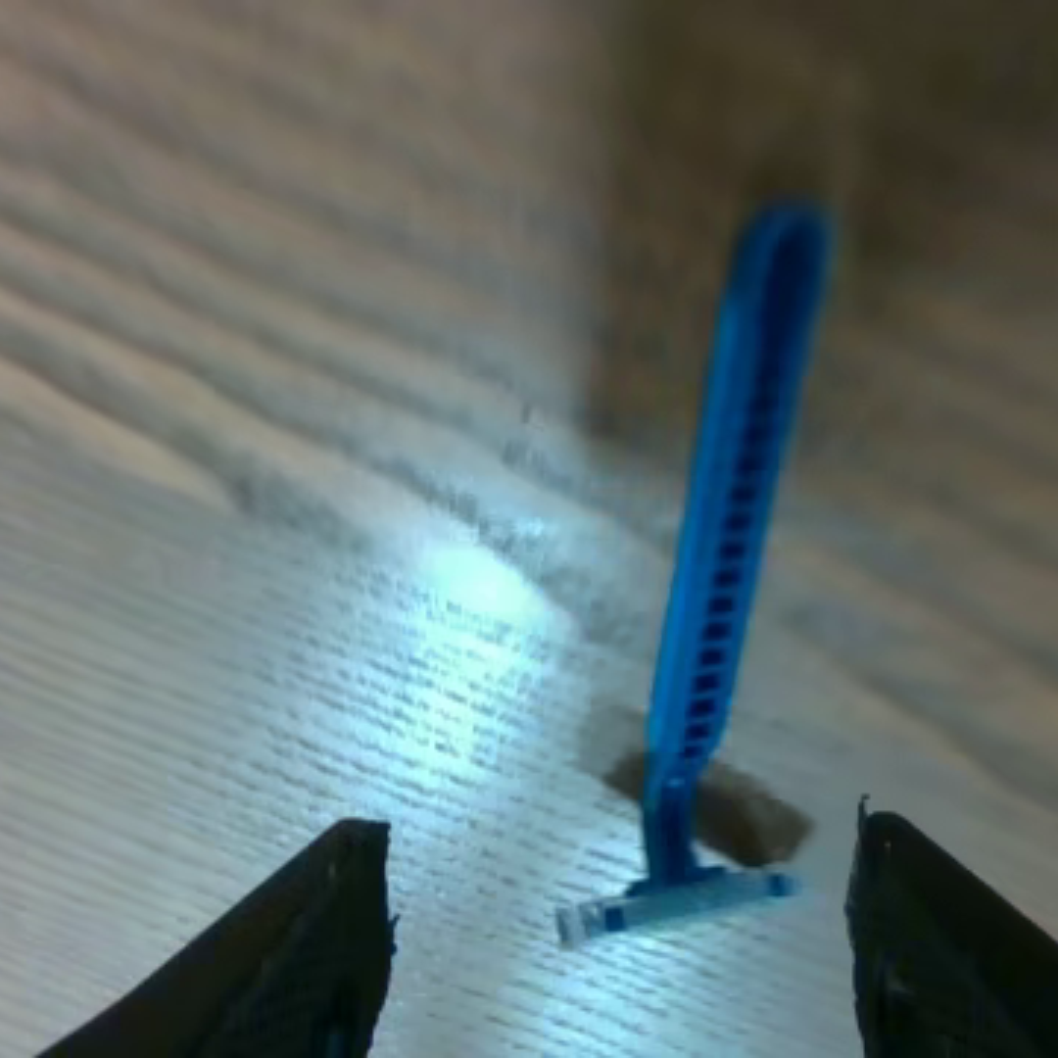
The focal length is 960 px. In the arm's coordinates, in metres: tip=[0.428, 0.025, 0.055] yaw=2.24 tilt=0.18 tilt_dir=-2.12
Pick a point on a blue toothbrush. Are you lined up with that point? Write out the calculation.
Blue toothbrush: at (783, 254)
Where the gripper would land: (619, 625)
Offset right in the image ≈ 0.022 m
Offset up in the image ≈ 0.059 m
Image right, in the arm's axes = (cos(yaw), sin(yaw)) = (cos(2.24), sin(2.24)) = (-0.620, 0.784)
Image up, in the arm's axes = (-sin(yaw), cos(yaw)) = (-0.784, -0.620)
Move = offset right · image right + offset up · image up = 0.022 · (-0.620, 0.784) + 0.059 · (-0.784, -0.620) = (-0.060, -0.019) m
New position = tip + move = (0.428, 0.025) + (-0.060, -0.019) = (0.368, 0.006) m
Distance to move = √((-0.060)² + (-0.019)²) = 0.063 m
Lined up (within 0.02 m)? 0.063 ≥ 0.02, so no
